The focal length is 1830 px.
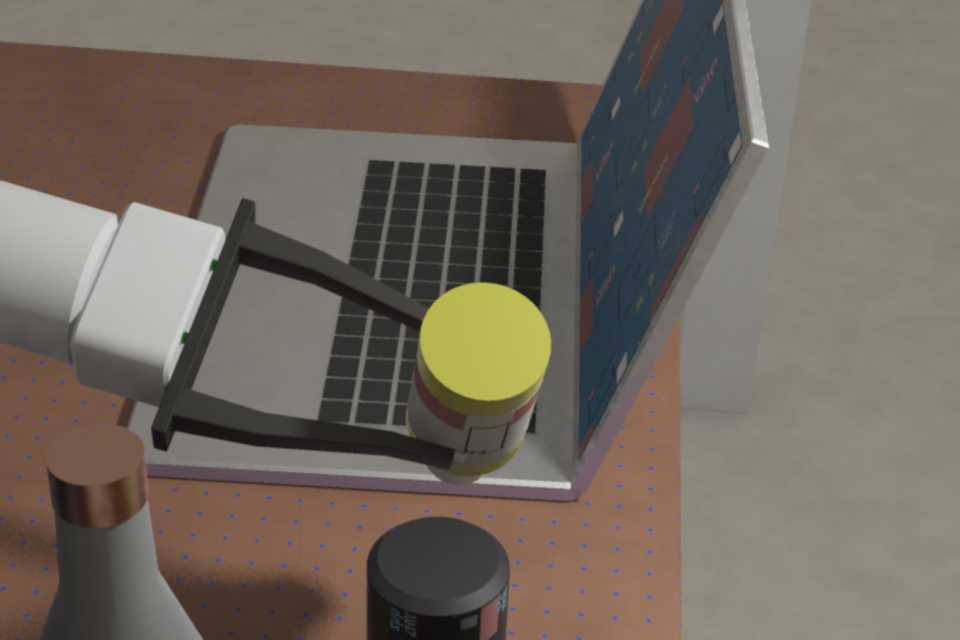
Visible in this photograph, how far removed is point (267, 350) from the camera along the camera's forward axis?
979 mm

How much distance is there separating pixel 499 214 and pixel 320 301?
0.140m

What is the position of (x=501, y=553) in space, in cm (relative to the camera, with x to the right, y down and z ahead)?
(0.8, 8.6, 67.6)

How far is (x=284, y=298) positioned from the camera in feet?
3.344

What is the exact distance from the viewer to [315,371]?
96.5 centimetres

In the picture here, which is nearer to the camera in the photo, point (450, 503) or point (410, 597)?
point (410, 597)

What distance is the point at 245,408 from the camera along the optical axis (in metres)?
0.706

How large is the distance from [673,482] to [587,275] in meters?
0.147

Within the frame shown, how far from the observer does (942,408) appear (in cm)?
230.3

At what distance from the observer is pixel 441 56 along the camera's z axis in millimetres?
3045

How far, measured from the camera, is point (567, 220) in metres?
1.097

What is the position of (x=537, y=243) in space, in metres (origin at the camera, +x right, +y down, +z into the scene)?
(0.034, -0.045, 1.073)

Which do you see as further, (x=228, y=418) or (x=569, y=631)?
(x=569, y=631)

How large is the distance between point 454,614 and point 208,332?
15.8 centimetres

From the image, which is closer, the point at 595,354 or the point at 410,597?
the point at 410,597

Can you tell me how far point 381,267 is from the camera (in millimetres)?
1046

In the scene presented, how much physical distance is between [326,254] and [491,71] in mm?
2299
